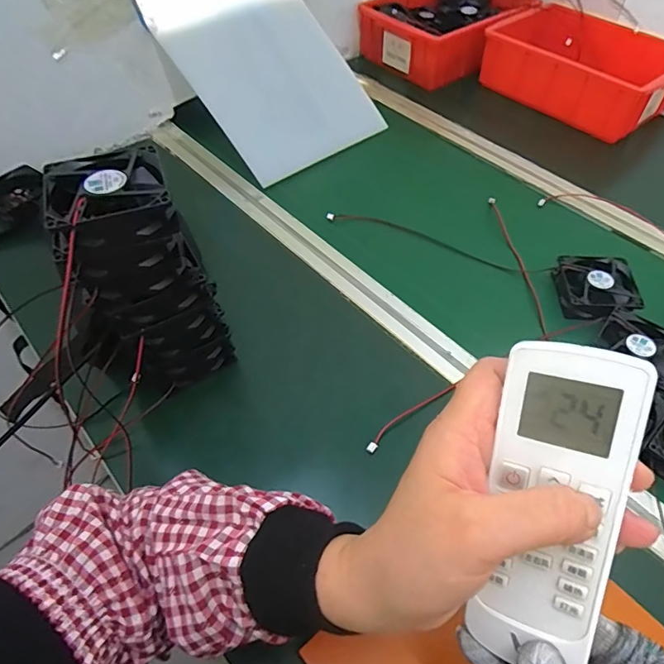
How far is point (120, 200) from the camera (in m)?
0.324
